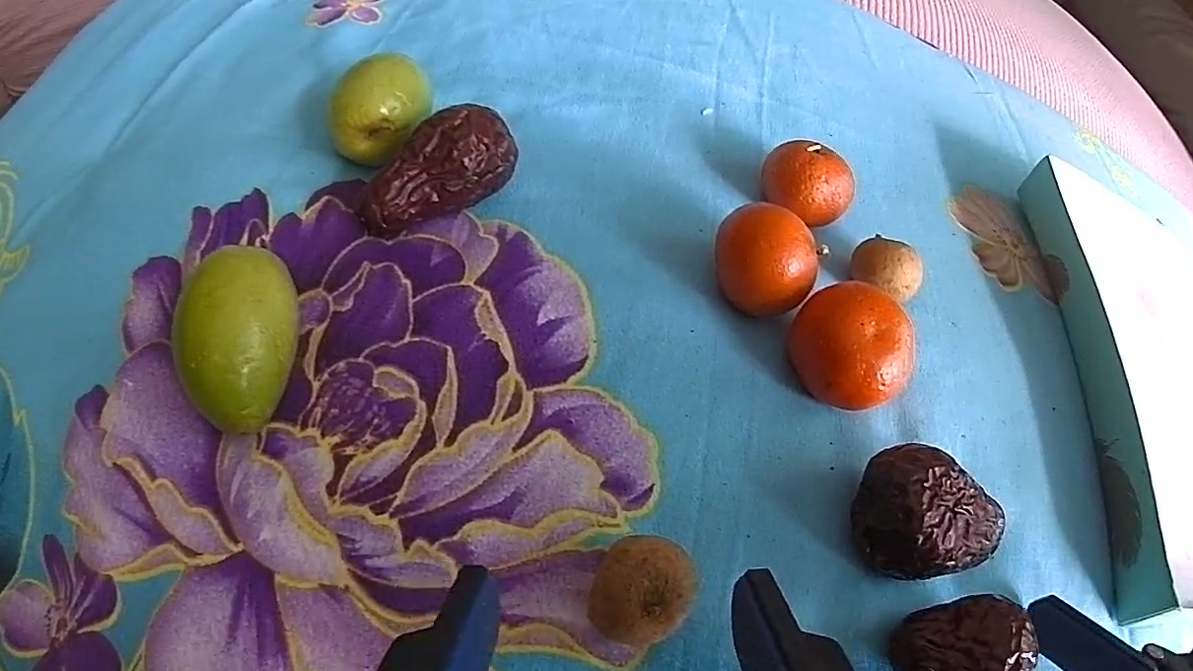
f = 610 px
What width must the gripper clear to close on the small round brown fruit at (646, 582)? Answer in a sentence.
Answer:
The true width of the small round brown fruit at (646, 582) is 2.3 centimetres.
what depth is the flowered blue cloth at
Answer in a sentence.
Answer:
The camera sees the flowered blue cloth at a depth of 12.5 centimetres.
